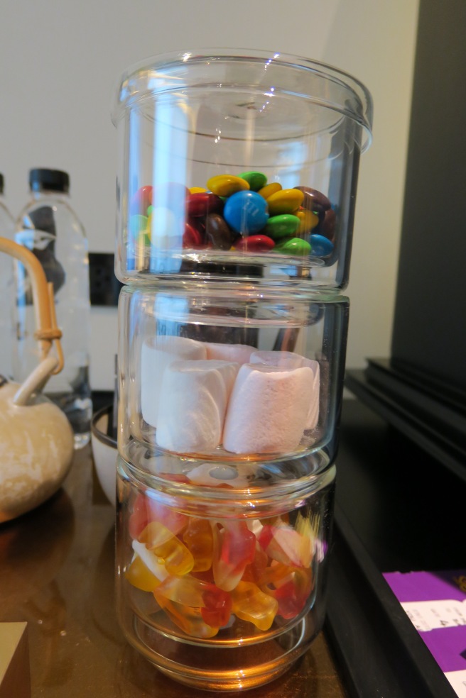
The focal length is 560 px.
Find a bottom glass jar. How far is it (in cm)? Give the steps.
Pixel: (223, 566)
Endpoints: (204, 687), (238, 464)
Apparent size = sqrt((238 - 204)^2 + (687 - 464)^2) = 226 px
Actual size ≈ 8.1 cm
Depth = focal length * actual size / apparent size = 560 * 8.1 / 226 = 20.1 cm
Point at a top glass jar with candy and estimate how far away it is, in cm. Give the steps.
Pixel: (239, 168)
Endpoints: (117, 176), (358, 157)
Apparent size = sqrt((358 - 117)^2 + (176 - 157)^2) = 242 px
Actual size ≈ 8.9 cm
Depth = focal length * actual size / apparent size = 560 * 8.9 / 242 = 20.6 cm
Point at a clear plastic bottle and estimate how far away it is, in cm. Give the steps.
Pixel: (68, 288)
Endpoints: (42, 169), (77, 447)
Apparent size = sqrt((77 - 42)^2 + (447 - 169)^2) = 280 px
Actual size ≈ 19.5 cm
Depth = focal length * actual size / apparent size = 560 * 19.5 / 280 = 39.0 cm
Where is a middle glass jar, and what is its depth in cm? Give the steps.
Pixel: (229, 373)
Endpoints: (121, 375), (342, 373)
Apparent size = sqrt((342 - 121)^2 + (375 - 373)^2) = 221 px
Actual size ≈ 8.1 cm
Depth = focal length * actual size / apparent size = 560 * 8.1 / 221 = 20.5 cm
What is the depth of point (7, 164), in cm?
42.1
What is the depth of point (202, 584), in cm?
19.1
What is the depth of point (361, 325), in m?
0.46
